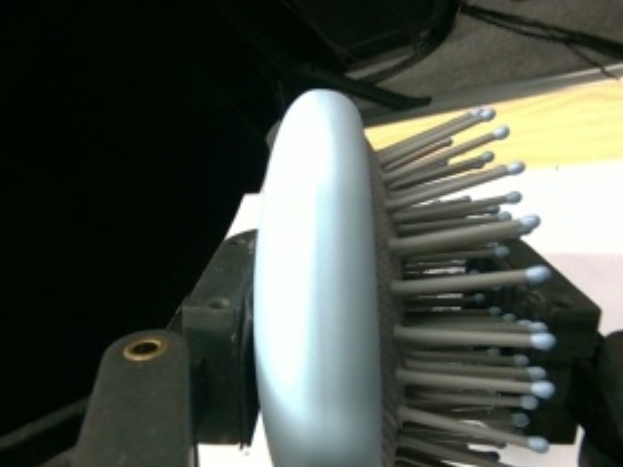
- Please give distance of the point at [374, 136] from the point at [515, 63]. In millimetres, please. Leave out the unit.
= 1053
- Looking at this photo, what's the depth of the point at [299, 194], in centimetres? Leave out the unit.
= 6.9
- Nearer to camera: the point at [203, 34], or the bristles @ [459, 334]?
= bristles @ [459, 334]
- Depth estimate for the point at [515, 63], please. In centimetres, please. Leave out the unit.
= 139.7
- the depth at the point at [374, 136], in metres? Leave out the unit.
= 0.570
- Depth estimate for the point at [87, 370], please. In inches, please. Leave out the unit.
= 48.0
